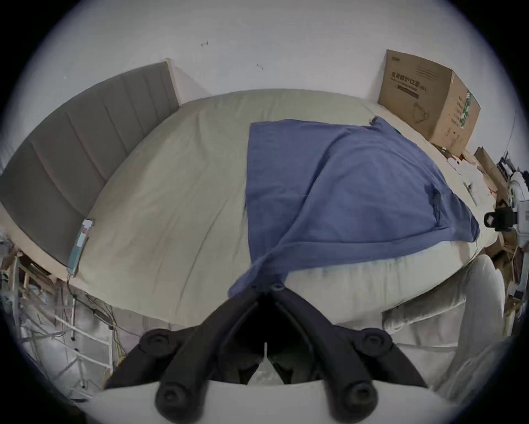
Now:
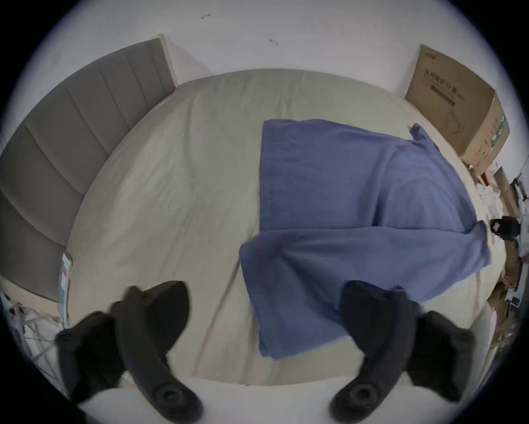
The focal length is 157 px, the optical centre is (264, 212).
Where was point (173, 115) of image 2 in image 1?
[184, 124]
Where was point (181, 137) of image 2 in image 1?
[193, 136]
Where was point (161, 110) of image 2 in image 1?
[172, 121]
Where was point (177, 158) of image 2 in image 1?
[192, 147]
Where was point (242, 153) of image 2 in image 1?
[236, 141]
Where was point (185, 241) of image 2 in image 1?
[200, 184]
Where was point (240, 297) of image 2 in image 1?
[234, 206]
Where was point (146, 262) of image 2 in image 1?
[169, 201]
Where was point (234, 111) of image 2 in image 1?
[231, 119]
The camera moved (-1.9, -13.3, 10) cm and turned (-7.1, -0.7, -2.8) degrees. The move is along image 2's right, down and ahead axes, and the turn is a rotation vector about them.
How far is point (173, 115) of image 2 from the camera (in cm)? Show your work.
Match in image 1: (184, 124)
Lens distortion: too large to triangulate
Estimated depth: about 37.1 cm
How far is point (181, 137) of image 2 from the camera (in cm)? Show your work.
Match in image 1: (193, 136)
Lens distortion: too large to triangulate
Estimated depth: about 29.6 cm
